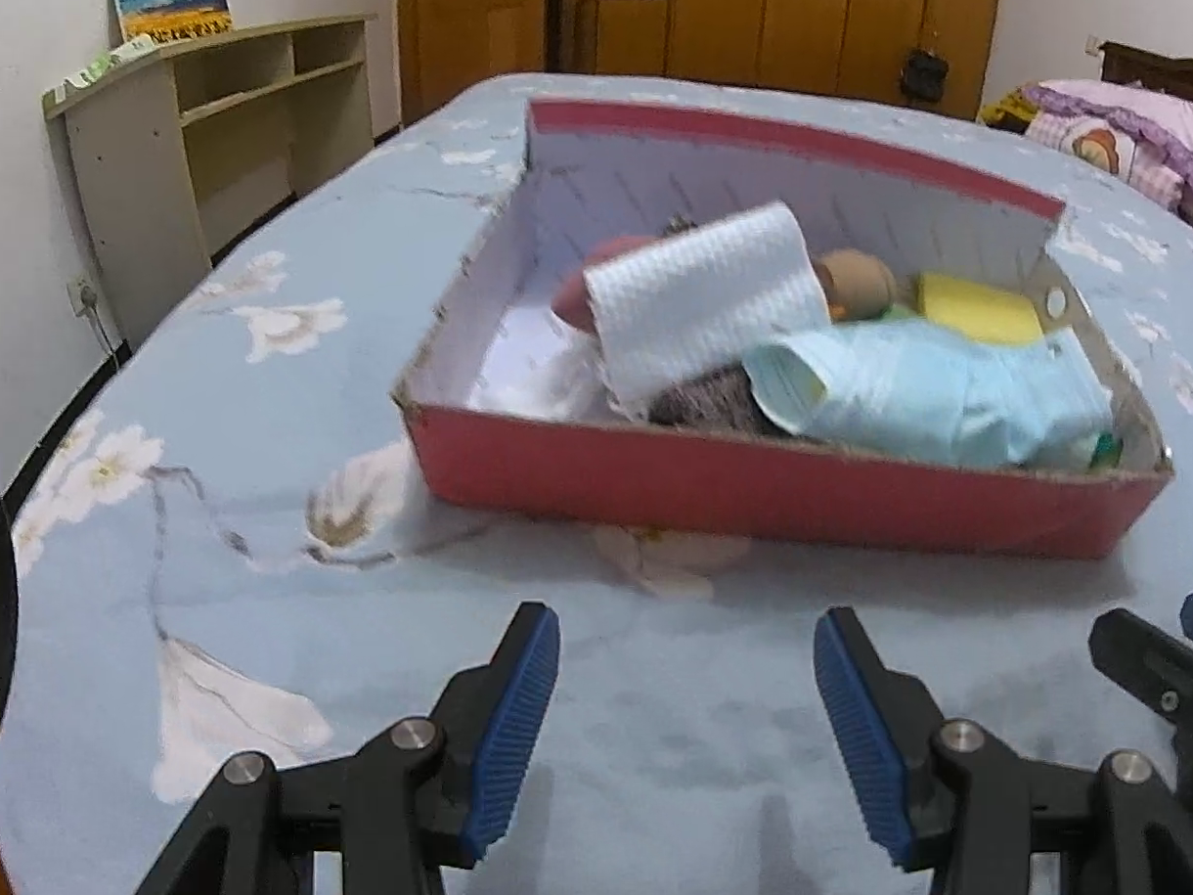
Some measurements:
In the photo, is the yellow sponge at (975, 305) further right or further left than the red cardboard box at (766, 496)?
Right
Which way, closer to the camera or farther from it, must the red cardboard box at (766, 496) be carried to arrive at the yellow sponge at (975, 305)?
Farther
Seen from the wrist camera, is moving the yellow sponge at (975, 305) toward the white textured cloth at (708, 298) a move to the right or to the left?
Left
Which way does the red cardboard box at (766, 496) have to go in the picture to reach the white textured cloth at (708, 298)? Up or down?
Up
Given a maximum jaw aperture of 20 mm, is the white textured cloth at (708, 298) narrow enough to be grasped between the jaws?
No
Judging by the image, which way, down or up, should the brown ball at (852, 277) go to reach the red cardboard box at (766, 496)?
Down
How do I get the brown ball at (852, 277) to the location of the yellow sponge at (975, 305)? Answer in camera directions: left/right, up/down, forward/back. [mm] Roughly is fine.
Right 72 mm; down 3 mm; forward 19 mm
